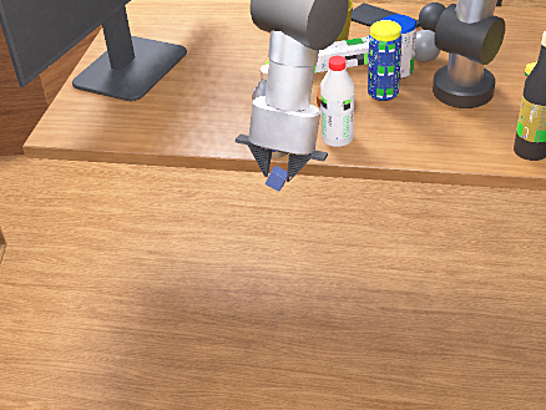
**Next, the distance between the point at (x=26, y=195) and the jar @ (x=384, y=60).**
1.43 m

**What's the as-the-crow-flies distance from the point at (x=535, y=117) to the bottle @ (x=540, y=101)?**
0.03 m

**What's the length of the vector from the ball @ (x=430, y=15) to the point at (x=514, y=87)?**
0.25 m

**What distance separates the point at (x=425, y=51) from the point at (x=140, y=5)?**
0.72 m

